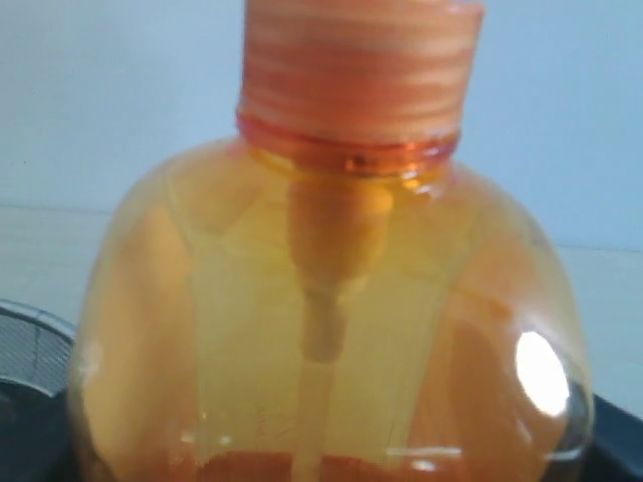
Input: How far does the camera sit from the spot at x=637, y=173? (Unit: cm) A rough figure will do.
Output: 45 cm
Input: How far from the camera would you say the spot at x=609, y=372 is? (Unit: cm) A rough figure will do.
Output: 34 cm
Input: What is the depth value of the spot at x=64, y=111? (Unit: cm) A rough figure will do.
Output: 42 cm
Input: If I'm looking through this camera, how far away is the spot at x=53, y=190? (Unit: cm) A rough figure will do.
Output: 46 cm
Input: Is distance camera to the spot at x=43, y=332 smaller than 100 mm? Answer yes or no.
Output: no
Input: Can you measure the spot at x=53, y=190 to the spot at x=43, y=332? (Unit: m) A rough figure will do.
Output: 0.27 m
